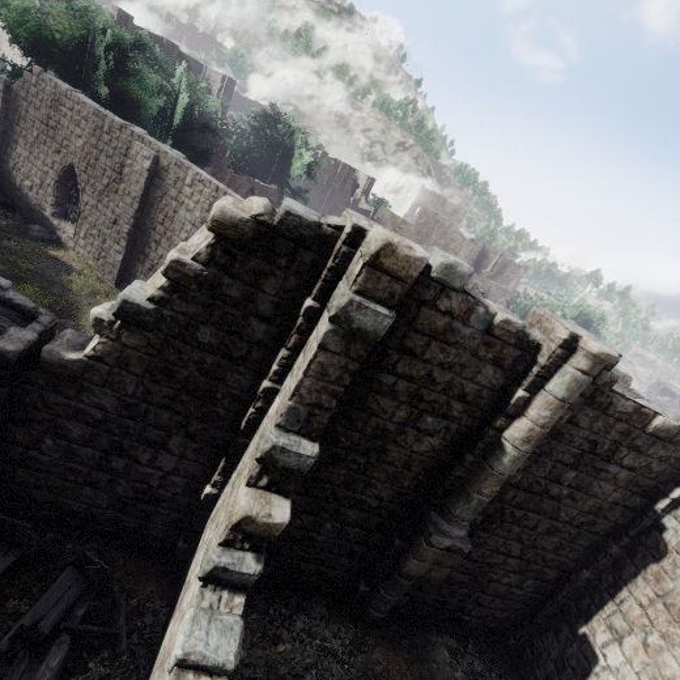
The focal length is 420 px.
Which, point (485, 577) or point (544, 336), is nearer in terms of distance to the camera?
point (544, 336)

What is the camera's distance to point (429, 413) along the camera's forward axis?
810cm

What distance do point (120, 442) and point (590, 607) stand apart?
11359 mm

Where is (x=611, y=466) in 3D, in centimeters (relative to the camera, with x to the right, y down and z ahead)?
(598, 278, 891)

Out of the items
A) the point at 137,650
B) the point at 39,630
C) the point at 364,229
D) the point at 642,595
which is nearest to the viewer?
the point at 364,229

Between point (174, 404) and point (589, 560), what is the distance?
1046 centimetres

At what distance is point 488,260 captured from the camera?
259 feet

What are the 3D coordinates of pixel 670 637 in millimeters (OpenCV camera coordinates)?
(6779, 6102, 8162)

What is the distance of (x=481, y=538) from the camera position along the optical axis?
31.7 feet

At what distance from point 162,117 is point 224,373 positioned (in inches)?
1384

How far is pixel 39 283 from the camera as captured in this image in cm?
1598

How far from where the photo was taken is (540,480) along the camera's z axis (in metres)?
9.00

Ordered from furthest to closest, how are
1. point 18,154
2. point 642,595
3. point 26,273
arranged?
point 18,154
point 26,273
point 642,595

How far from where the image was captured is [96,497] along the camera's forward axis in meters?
8.45

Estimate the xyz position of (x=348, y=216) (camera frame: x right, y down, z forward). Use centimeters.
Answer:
(15, -195, 670)

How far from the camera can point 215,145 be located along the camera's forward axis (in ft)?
160

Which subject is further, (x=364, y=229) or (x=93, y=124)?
(x=93, y=124)

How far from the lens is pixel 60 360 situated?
706 centimetres

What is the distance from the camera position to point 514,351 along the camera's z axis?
763cm

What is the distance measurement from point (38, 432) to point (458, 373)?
775 centimetres

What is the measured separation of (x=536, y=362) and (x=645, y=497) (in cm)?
503

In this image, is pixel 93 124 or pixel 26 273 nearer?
pixel 26 273

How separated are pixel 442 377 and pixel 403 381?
0.75m
